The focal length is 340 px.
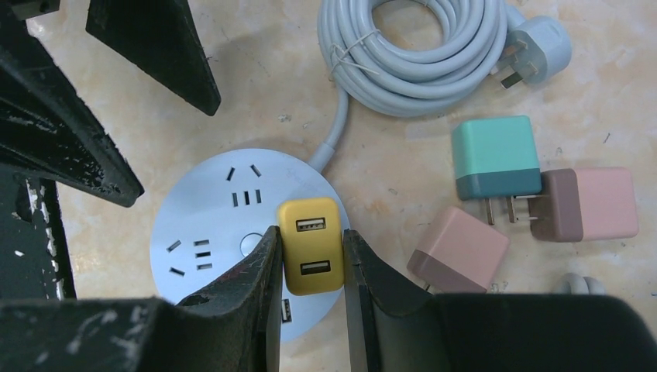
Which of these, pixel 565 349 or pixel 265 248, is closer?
pixel 565 349

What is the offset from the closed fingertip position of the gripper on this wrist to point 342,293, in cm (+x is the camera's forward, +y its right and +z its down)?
(6.1, 1.3, 4.5)

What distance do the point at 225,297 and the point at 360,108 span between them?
0.171 metres

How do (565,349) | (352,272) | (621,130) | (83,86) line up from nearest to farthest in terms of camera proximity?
(565,349)
(352,272)
(621,130)
(83,86)

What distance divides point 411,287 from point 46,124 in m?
0.123

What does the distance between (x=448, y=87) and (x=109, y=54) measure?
229mm

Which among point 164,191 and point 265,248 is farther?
point 164,191

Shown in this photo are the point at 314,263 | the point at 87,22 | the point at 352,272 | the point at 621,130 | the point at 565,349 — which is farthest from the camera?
the point at 621,130

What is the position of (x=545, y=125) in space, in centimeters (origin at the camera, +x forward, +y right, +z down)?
(21.3, 13.9, -4.0)

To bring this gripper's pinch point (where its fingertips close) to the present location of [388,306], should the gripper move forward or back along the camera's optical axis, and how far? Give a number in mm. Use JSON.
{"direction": "back", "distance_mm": 83}

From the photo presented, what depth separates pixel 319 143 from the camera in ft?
0.714

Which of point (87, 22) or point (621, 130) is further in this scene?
point (621, 130)

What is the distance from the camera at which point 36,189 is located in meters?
0.226

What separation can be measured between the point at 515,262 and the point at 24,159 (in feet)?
0.811

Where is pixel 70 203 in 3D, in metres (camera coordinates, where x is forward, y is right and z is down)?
(0.226, -0.176, 0.010)

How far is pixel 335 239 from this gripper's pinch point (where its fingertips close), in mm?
12

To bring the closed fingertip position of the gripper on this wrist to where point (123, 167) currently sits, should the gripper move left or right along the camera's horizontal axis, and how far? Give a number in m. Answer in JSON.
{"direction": "left", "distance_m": 0.072}

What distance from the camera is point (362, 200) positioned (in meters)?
0.215

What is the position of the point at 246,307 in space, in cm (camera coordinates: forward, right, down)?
(6.6, -1.6, 2.3)

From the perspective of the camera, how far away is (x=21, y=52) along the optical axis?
94 millimetres

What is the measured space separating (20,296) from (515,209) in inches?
12.87

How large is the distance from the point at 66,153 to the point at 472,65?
197 mm

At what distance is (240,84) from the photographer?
22.6 cm

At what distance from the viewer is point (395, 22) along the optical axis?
0.224 meters

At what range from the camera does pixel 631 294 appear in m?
0.201

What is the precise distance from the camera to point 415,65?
0.184 meters

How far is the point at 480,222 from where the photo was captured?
0.186m
